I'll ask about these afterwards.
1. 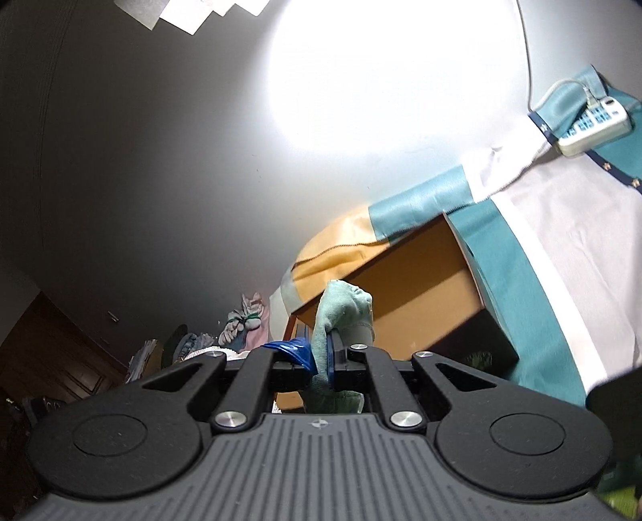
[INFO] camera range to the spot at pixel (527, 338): 279 mm.
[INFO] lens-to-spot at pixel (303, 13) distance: 443 mm.
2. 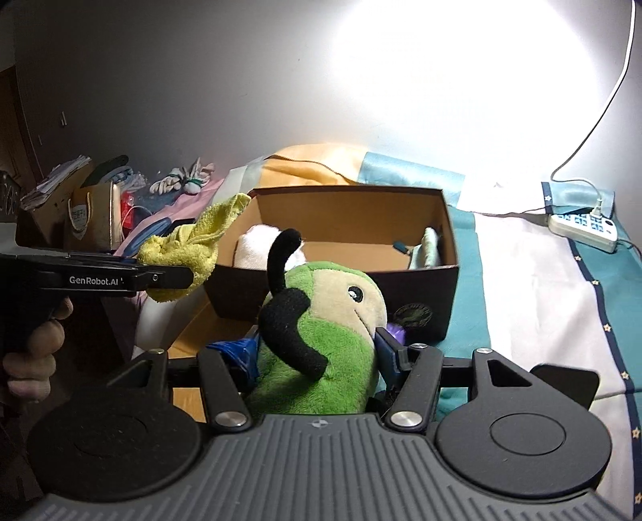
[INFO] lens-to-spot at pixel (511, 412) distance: 51 mm.
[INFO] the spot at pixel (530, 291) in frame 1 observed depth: 314 mm.
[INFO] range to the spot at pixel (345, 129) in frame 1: 587 mm.
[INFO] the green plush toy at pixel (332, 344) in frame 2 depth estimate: 109 mm.
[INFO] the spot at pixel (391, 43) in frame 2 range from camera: 501 mm.
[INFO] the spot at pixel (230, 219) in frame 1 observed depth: 801 mm.
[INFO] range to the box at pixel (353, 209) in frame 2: 488 mm.
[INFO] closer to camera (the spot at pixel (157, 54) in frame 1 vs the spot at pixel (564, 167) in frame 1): The spot at pixel (564, 167) in frame 1.
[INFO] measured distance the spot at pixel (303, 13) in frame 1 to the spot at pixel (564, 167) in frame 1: 562 mm.
